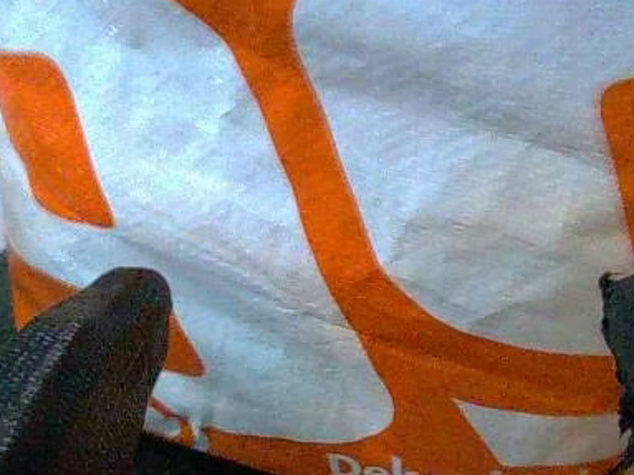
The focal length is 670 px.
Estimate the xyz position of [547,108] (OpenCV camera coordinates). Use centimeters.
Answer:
(5.2, -2.9, 14.6)

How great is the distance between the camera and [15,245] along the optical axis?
10.58 inches

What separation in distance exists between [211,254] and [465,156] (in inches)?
3.60

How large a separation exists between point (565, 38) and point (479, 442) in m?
0.153

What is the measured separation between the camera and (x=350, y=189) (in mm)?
179

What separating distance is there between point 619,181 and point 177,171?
0.402 ft

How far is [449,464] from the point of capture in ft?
0.821

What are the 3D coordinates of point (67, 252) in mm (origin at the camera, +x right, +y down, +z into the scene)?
(-91, 5, 244)

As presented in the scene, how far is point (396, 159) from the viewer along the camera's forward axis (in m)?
0.168

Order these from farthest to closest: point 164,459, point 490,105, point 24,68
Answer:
point 164,459 > point 24,68 > point 490,105

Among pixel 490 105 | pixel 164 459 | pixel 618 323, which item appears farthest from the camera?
pixel 164 459

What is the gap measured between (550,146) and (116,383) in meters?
0.113

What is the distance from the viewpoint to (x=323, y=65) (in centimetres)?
16.0

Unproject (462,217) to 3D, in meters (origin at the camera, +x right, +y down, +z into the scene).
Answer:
(0.038, -0.005, 0.172)

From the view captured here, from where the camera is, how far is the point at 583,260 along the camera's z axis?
0.557 feet

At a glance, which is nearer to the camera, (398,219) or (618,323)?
(618,323)

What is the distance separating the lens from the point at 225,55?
17.1 centimetres

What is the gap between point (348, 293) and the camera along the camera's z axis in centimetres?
20.2

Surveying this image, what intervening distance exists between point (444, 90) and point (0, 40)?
0.147m

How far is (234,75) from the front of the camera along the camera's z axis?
173 millimetres

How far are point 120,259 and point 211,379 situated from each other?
0.059 metres

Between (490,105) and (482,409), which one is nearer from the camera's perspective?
(490,105)

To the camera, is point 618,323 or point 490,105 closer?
point 618,323
